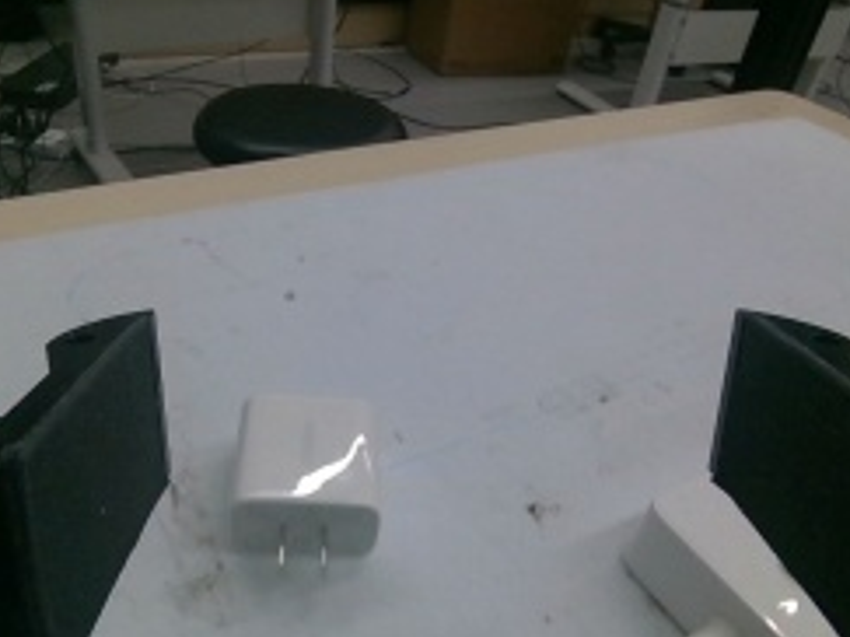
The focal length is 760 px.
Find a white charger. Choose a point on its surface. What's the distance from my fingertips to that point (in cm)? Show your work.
Where the fingertips would meet: pixel (443, 392), depth: about 11.2 cm
White charger: pixel (306, 505), depth: about 22.9 cm
Forward = object depth - fingertip depth = 22.9 - 11.2 = 11.7 cm
Right of the fingertips: about -3.0 cm
Down from the fingertips: about 4.1 cm
Distance = sqrt(forward^2 + right^2 + down^2) = sqrt(11.7^2 + (-3.0)^2 + 4.1^2) = 12.8 cm
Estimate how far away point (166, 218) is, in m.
0.41
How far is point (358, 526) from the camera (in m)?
0.24
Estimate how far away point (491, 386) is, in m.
0.32
